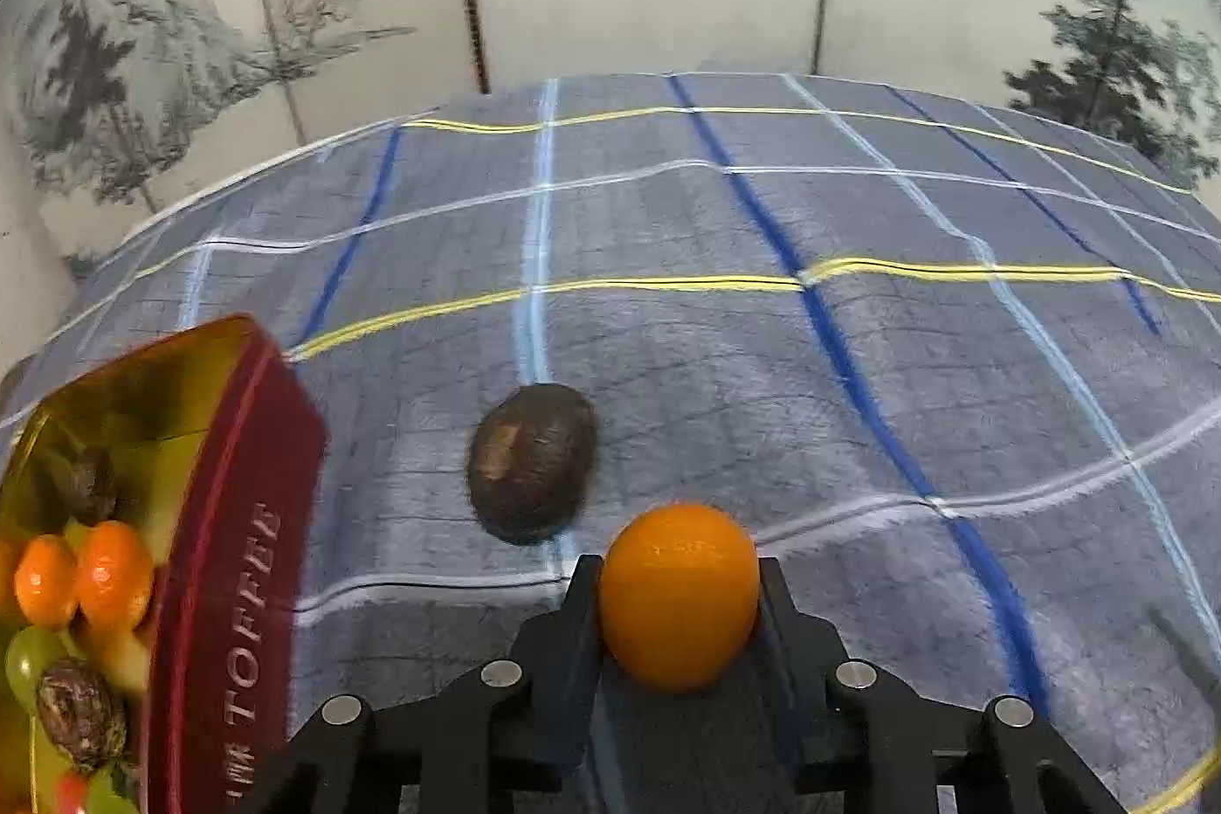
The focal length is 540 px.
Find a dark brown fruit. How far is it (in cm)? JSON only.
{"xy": [534, 445], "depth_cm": 12.0}
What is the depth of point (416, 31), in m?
0.565
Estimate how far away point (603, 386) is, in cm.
16.3
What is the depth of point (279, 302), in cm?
20.3
